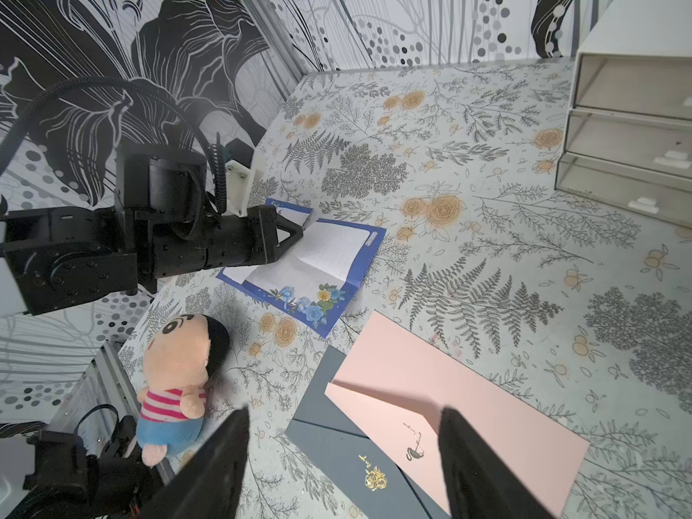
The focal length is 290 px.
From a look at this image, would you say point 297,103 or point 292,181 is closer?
point 292,181

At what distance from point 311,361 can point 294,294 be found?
0.326 ft

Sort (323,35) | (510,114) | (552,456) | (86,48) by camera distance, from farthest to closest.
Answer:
(323,35) > (86,48) > (510,114) > (552,456)

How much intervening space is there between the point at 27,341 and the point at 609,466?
0.852m

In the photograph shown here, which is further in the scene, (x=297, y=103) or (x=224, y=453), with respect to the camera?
(x=297, y=103)

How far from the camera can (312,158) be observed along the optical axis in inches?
21.69

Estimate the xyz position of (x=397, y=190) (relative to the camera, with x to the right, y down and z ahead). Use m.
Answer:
(0.075, -0.094, 0.425)

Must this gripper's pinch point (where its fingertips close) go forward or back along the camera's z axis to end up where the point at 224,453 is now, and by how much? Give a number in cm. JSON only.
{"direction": "back", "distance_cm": 2.0}

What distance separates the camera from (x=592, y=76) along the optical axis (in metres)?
0.218

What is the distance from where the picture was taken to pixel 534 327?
0.280 m

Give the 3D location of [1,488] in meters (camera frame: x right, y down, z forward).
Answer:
(-0.333, 0.206, 0.277)

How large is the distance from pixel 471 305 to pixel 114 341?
2.391ft

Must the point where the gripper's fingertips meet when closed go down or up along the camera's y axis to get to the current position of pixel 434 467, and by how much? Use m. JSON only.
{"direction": "down", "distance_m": 0.123}

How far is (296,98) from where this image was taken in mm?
670

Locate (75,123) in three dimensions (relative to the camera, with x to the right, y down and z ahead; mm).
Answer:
(-458, -215, 485)

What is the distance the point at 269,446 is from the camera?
13.99 inches

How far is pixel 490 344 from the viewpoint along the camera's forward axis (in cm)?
29.2

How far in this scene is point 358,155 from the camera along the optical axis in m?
0.495

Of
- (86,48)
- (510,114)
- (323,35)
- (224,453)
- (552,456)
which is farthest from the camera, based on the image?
(323,35)

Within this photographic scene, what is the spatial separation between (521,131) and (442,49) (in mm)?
229

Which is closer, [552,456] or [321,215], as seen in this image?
[552,456]

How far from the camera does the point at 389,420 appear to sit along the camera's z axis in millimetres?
296

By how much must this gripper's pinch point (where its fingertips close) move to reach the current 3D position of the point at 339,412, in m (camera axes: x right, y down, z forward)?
(-0.008, 0.112, 0.236)

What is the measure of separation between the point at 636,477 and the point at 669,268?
0.529 feet

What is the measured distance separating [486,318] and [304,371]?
0.226 meters

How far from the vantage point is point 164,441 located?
0.360 m

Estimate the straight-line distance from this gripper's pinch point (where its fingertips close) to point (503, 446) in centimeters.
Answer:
23.3
